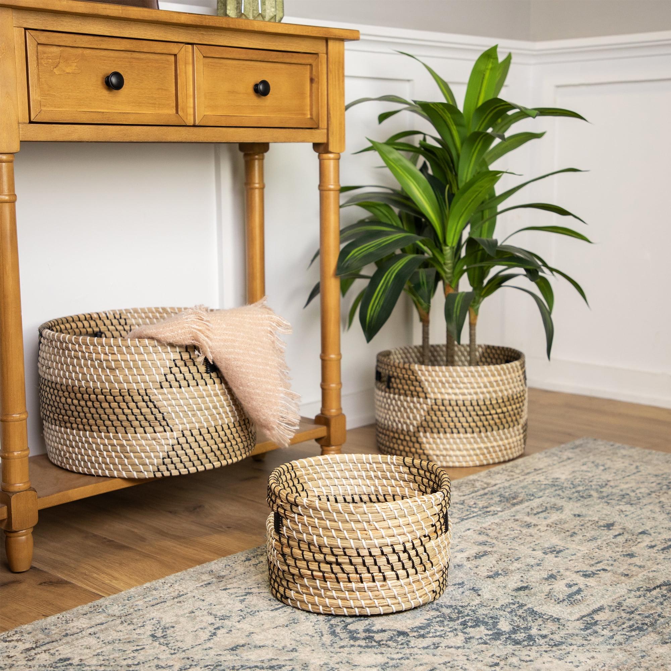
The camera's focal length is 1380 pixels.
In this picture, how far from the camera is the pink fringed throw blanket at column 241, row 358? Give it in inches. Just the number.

102.4

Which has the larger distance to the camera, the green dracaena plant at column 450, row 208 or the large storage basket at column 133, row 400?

green dracaena plant

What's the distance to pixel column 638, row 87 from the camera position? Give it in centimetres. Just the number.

356.9

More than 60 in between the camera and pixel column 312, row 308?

Yes

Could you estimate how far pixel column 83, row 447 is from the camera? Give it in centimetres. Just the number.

258.0

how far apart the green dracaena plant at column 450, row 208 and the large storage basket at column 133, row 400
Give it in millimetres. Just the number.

877

